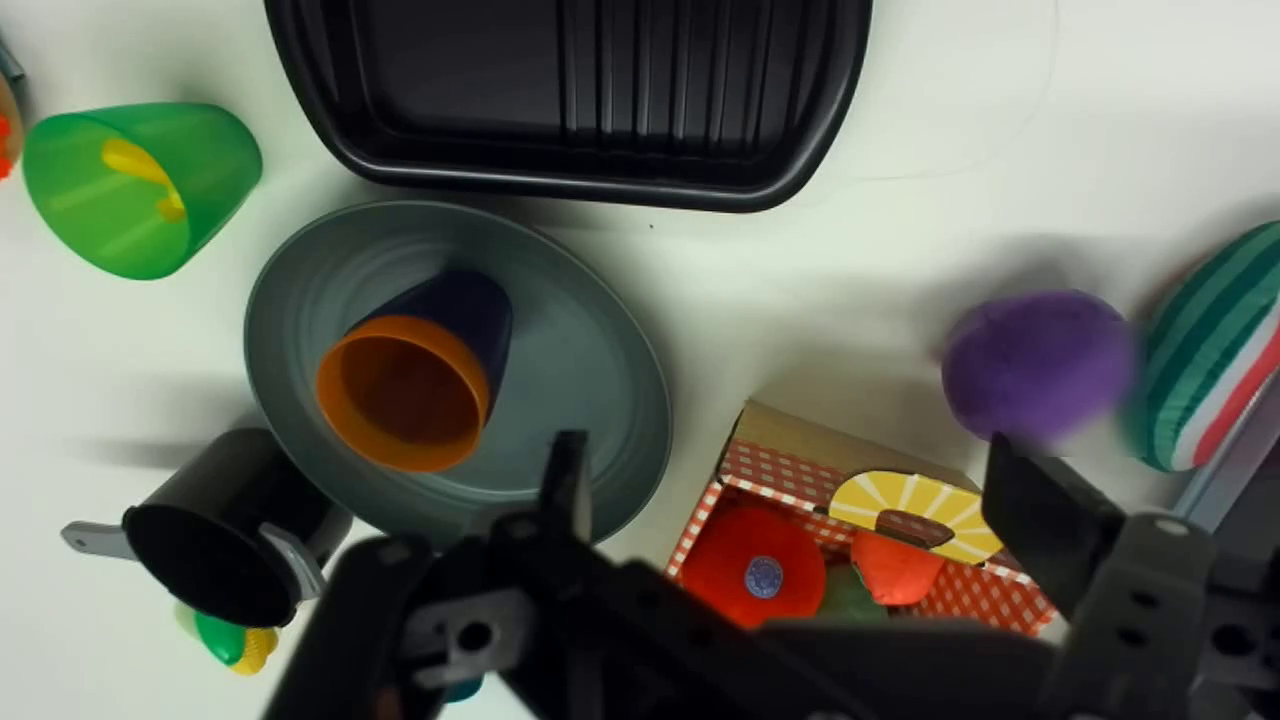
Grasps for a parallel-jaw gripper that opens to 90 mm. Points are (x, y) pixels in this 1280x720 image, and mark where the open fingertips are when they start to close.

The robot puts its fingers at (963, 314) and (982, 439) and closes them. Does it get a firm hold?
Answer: No

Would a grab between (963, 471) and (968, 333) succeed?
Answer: No

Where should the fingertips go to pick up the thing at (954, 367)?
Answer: [[1019, 291], [1037, 428]]

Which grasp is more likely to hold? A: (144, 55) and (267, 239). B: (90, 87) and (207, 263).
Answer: B

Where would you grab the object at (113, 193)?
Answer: [[82, 90], [213, 261]]

